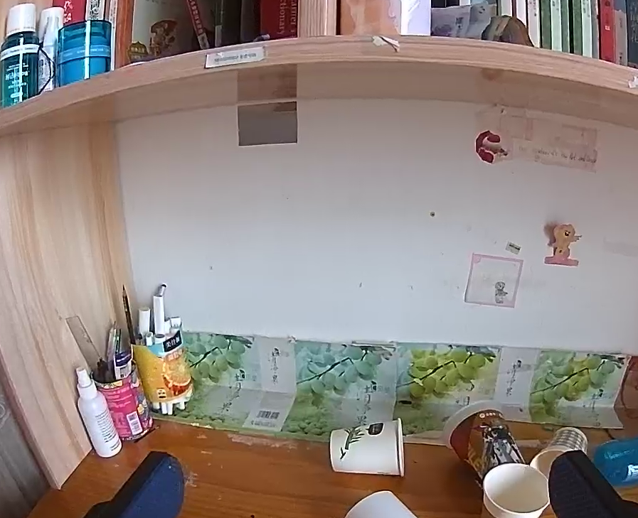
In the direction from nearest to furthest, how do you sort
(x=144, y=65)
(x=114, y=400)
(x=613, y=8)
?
(x=144, y=65), (x=613, y=8), (x=114, y=400)

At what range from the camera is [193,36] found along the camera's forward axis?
522 millimetres

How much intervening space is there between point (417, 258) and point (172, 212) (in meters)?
0.361

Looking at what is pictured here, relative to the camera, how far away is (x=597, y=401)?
0.562 metres

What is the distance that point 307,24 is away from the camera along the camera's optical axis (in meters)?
0.243

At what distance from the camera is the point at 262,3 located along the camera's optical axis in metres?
0.375

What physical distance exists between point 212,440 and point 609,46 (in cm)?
67.9

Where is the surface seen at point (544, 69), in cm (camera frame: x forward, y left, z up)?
(21.9, -12.8, 11.8)

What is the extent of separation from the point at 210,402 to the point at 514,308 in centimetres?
48.1

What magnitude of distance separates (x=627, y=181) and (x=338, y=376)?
1.677 feet

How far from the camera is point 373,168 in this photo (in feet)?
1.818

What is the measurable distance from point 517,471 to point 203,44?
0.574 meters

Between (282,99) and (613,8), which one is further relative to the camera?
(282,99)

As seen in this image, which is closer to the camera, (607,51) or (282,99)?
(607,51)

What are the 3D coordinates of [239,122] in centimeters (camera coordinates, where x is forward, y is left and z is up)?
(57.2, 11.0, 18.8)

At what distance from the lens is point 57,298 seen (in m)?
0.498

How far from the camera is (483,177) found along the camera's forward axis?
527mm

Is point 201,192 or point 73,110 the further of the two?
point 201,192

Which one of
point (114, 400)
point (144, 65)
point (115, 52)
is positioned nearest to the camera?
point (144, 65)

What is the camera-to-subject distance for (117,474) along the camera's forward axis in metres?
0.490

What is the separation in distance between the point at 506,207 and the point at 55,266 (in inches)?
23.16

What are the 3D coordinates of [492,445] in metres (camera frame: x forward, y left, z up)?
(0.433, -0.195, -0.208)

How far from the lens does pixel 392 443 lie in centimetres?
45.7
